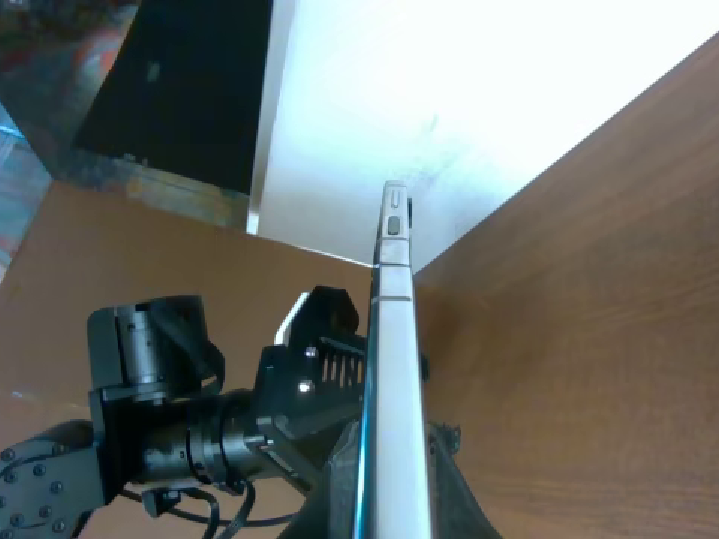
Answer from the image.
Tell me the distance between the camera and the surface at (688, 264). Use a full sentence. From the lens, the surface at (688, 264) is about 14.5 in away.
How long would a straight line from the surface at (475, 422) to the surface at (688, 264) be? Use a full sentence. The distance of the surface at (475, 422) from the surface at (688, 264) is about 13.9 in.
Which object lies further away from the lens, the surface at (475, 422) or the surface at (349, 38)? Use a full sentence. Comparing the surface at (349, 38) and the surface at (475, 422), the more distant object is the surface at (475, 422).
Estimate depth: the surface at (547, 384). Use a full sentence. The camera sees the surface at (547, 384) at a depth of 19.9 in.
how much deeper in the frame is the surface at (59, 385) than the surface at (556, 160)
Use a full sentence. With the surface at (556, 160) set to zero depth, the surface at (59, 385) sits at 11.3 in.
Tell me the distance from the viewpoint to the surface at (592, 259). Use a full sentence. In this image, the depth of the surface at (592, 259) is roughly 19.2 in.
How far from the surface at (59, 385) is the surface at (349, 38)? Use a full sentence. The surface at (349, 38) and the surface at (59, 385) are 31.0 in apart.
